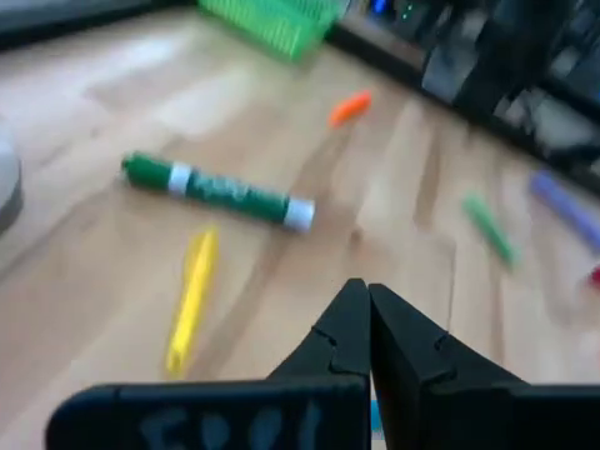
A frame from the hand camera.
Operator: Relative to the camera, is pixel column 446, row 319 farther off than pixel column 265, row 81? Return a boolean.
Robot: false
Operator: Relative to the camera, is pixel column 18, row 111 farther off than pixel column 68, row 346? Return a boolean.
Robot: true
Operator: Relative to the camera, is pixel column 501, row 115 farther off than pixel column 131, row 186? Return a boolean.
Robot: true
Operator: What distance is pixel column 395, row 366 from the camera at, in metres?
Robot: 0.073 m
